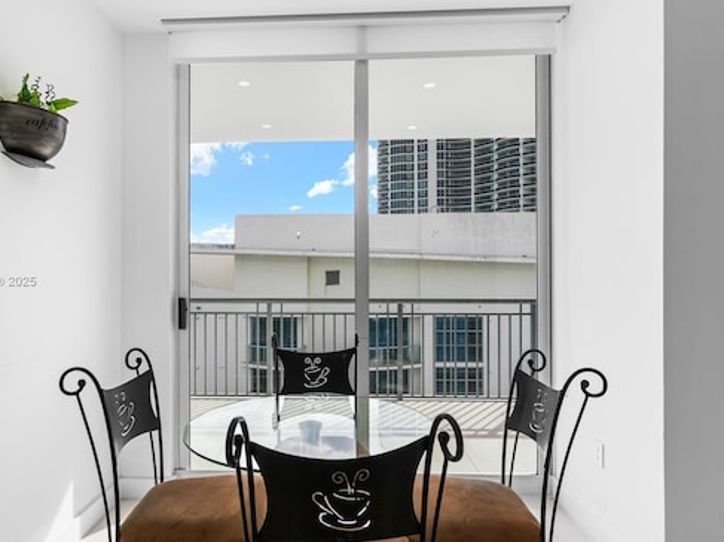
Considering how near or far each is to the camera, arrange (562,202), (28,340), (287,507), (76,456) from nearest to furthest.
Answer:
(287,507) → (28,340) → (76,456) → (562,202)

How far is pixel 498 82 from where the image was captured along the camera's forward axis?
10.3ft

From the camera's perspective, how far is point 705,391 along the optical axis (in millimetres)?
1990

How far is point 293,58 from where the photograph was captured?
292 centimetres

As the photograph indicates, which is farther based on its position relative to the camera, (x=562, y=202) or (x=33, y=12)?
(x=562, y=202)

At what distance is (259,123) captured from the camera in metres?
3.07

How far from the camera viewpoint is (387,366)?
310 centimetres

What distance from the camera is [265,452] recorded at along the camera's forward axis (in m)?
1.12

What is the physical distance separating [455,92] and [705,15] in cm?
130

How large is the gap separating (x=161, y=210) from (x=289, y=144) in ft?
2.62

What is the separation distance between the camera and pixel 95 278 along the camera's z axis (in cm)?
255

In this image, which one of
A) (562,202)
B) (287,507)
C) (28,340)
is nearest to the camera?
(287,507)

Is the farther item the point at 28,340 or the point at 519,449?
the point at 519,449

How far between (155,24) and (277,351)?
183 centimetres

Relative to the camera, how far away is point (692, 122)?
1996 millimetres

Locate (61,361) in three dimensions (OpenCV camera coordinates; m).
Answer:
(-1.28, 0.39, 2.22)

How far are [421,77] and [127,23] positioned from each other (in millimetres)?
1592

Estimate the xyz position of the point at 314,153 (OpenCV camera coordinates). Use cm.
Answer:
(-27, -66, 307)

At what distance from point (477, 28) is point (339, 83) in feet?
2.55

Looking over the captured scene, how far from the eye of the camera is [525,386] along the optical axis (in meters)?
1.97

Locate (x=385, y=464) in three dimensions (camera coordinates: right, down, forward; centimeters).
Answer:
(5, 42, 118)

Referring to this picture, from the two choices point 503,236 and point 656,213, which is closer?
point 656,213

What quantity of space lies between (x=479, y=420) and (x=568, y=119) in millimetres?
1700
